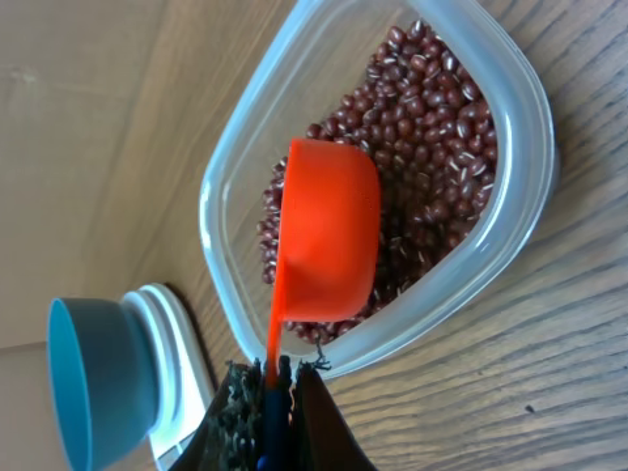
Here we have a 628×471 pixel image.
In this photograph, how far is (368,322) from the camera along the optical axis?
0.478 feet

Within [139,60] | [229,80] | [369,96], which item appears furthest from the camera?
[139,60]

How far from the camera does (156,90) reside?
1.440ft

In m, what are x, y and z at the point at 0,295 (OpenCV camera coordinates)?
(-0.577, 0.110, 0.745)

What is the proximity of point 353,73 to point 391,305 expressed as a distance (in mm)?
102

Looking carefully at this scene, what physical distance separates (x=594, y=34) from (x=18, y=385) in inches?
48.04

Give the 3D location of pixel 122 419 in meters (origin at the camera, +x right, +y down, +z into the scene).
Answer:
(-0.158, 0.152, 0.341)

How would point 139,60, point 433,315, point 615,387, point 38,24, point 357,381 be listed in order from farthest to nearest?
point 139,60 > point 38,24 > point 357,381 > point 615,387 > point 433,315

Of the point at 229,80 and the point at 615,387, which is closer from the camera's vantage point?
the point at 615,387

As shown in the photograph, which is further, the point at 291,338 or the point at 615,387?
the point at 291,338

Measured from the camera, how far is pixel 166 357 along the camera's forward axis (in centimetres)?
36.8

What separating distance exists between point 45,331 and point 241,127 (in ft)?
3.278

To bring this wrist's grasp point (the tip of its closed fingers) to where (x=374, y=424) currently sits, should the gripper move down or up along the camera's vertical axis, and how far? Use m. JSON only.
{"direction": "down", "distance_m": 0.071}

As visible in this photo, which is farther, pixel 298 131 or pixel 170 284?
pixel 170 284

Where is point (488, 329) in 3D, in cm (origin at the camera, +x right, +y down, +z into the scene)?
(7.5, 4.0, 18.6)

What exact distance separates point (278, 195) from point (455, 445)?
0.485 feet

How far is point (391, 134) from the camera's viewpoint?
0.584ft

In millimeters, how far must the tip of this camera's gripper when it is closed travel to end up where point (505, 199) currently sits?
69

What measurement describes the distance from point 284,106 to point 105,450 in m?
0.317

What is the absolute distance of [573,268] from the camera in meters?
0.161

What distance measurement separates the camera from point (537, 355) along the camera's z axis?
17.3 cm

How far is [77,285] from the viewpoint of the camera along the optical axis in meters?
0.778

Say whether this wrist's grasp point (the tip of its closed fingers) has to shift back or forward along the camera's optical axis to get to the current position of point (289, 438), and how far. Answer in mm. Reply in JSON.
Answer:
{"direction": "back", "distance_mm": 22}

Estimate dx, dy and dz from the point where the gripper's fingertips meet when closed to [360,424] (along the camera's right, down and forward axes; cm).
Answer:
(3.2, 7.4, 15.2)

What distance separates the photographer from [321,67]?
0.571ft

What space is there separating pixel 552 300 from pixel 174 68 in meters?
0.376

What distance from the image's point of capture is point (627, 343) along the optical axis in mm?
151
